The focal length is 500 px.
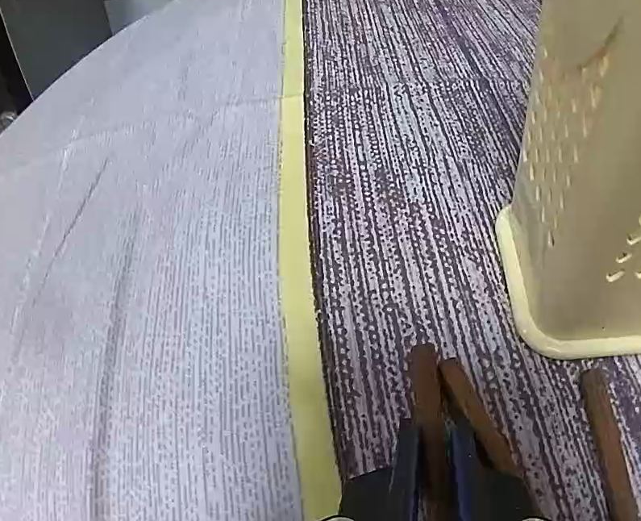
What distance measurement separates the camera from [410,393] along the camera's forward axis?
132 mm

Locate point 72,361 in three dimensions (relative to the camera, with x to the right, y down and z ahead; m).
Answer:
(-0.087, 0.032, 0.153)

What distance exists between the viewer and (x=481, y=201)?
0.174 metres

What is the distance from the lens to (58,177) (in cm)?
21.9

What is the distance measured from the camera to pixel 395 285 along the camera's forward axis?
15.5 cm

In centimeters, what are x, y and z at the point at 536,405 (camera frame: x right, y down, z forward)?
(5.9, 4.0, 12.4)

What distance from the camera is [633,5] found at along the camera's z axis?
0.196 ft

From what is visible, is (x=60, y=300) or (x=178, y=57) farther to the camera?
(x=178, y=57)

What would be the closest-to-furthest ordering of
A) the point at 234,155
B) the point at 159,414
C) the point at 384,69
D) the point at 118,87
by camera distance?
the point at 159,414 < the point at 234,155 < the point at 384,69 < the point at 118,87

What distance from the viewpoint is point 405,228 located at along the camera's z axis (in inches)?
6.70

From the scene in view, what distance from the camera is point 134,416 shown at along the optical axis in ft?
0.455

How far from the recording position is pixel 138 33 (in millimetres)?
311

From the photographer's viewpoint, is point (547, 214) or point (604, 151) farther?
point (547, 214)

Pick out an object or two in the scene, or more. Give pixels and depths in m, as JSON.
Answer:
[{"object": "brown wooden chopstick", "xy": [427, 398], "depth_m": 0.129}, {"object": "purple-striped tablecloth", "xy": [417, 148], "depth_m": 0.194}]

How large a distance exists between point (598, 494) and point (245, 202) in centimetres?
15.3

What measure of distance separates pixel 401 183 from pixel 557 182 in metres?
0.081

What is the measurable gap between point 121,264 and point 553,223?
0.147 meters

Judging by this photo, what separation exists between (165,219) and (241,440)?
95 mm
